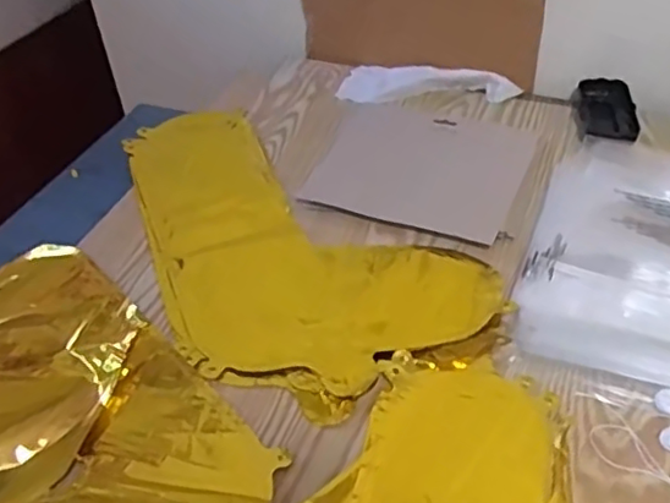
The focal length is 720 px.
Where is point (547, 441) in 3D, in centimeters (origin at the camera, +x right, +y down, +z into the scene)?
(14.3, 12.7, 48.5)

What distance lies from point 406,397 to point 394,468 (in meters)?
0.056

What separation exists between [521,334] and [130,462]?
29.7 cm

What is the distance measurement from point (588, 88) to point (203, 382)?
531 millimetres

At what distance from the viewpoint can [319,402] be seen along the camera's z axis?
0.520 m

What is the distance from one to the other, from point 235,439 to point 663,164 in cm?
46.8

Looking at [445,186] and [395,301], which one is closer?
[395,301]

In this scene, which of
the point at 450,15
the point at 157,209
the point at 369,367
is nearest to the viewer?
the point at 369,367

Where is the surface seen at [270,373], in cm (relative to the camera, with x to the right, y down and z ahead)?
(-4.8, 9.2, 54.3)

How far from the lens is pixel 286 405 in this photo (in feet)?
1.711

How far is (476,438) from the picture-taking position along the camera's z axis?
49.2 centimetres

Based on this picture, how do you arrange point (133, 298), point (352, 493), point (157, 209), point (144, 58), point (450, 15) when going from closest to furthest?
point (352, 493), point (133, 298), point (157, 209), point (450, 15), point (144, 58)

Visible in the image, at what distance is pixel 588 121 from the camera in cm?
76.5

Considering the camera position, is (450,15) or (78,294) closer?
(78,294)

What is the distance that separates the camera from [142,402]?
0.526 m

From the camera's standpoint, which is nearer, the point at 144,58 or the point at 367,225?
the point at 367,225

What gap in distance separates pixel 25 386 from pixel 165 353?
0.332 ft

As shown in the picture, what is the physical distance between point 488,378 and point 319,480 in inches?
5.69

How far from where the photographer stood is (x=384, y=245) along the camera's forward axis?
0.648 m

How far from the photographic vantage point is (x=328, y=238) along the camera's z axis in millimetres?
659

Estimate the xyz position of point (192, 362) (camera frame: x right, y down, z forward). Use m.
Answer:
(-0.109, 0.085, 0.551)

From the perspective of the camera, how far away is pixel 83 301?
616mm

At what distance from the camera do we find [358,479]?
0.472 m
